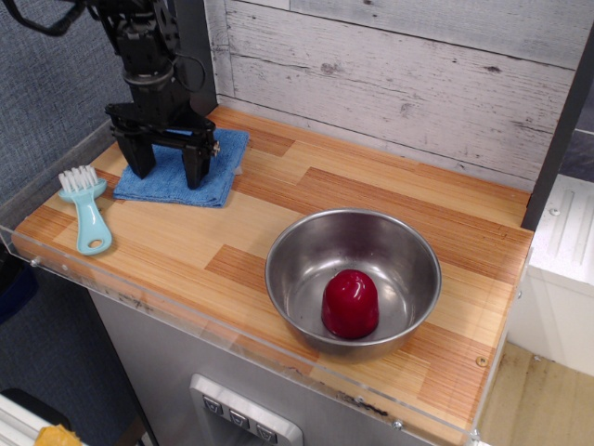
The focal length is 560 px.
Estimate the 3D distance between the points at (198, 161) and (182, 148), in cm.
2.1
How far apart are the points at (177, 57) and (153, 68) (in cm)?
3.7
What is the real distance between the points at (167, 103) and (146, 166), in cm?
9.0
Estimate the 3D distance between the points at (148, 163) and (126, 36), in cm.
14.3
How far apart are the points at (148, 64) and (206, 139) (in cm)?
7.8
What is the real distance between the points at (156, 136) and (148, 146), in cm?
3.9
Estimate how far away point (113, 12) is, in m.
0.400
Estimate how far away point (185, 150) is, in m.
0.478
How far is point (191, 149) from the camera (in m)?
0.476
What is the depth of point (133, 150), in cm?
50.2
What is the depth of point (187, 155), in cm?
48.2
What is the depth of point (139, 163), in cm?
51.7
